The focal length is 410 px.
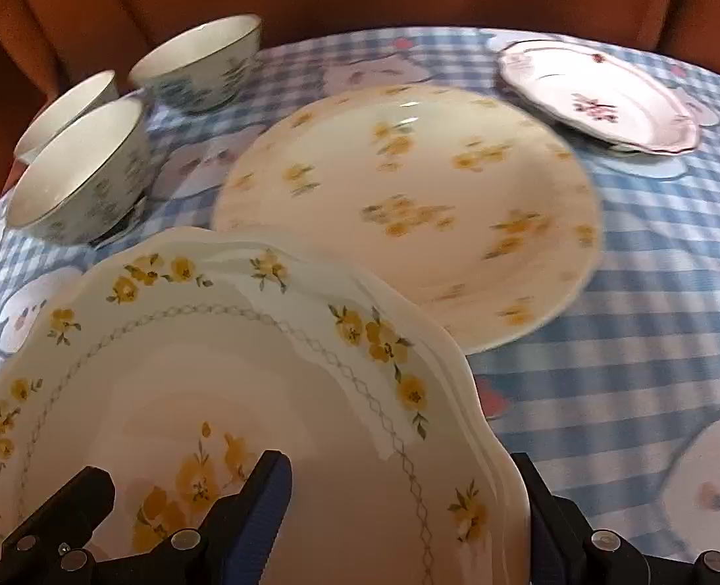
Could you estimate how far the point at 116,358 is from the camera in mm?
137

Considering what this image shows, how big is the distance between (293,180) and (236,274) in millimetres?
119

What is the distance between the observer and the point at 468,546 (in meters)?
0.082

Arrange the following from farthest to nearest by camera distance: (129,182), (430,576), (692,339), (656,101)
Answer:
(656,101), (129,182), (692,339), (430,576)

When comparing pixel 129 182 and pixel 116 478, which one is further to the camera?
pixel 129 182

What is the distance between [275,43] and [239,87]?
0.420 feet

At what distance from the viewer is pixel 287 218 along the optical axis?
220mm

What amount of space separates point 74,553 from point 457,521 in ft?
0.308

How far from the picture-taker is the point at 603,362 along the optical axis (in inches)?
6.85

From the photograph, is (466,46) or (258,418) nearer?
(258,418)

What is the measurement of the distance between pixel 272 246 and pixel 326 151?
0.473 ft

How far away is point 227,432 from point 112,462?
5.4 centimetres

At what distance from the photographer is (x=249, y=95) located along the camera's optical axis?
34.9 centimetres

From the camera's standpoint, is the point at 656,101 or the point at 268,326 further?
the point at 656,101

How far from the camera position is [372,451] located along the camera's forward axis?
110 millimetres

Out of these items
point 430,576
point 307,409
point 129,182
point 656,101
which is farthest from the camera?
point 656,101

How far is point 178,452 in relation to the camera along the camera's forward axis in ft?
0.408

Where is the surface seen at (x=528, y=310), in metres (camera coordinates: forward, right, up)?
(0.156, 0.069, -0.006)

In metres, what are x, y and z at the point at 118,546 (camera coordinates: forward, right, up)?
(0.109, -0.094, -0.089)

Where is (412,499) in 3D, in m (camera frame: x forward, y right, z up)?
(0.099, 0.014, -0.056)

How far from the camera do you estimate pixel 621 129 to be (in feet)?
0.865

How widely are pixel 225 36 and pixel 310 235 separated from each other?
0.274 metres

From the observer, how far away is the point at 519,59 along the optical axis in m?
0.290
